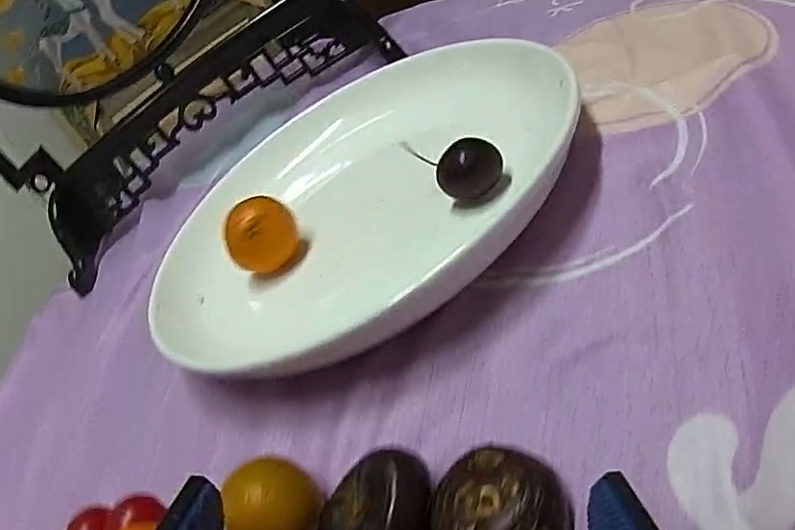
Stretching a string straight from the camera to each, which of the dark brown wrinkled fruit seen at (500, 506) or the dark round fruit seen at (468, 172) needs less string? the dark brown wrinkled fruit
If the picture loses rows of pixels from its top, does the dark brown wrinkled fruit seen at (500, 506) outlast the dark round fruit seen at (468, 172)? yes
